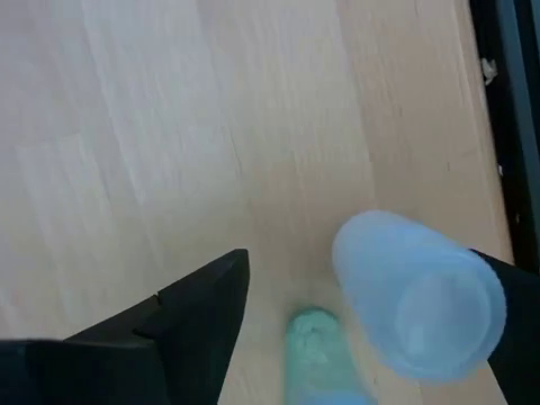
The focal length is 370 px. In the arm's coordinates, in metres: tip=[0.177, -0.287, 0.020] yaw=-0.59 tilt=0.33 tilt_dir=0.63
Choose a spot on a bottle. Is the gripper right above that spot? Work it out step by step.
Bottle: at (421, 286)
Going straight down, the gripper lands at: (352, 269)
Gap right in the picture ≈ 0.007 m
Gap up in the picture ≈ 0.004 m
Picture right, in the arm's axes = (cos(yaw), sin(yaw)) = (cos(-0.59), sin(-0.59)) = (0.831, -0.556)
Picture up, in the arm's axes = (-sin(yaw), cos(yaw)) = (0.556, 0.831)
Move = gap right × picture right + gap up × picture up = 0.007 × (0.831, -0.556) + 0.004 × (0.556, 0.831) = (0.008, -0.001) m
New position = tip + move = (0.177, -0.287) + (0.008, -0.001) = (0.185, -0.288) m
Length of the move = √(0.008² + (-0.001)²) = 0.008 m
Lined up (within 0.02 m)? 0.008 < 0.02, so yes
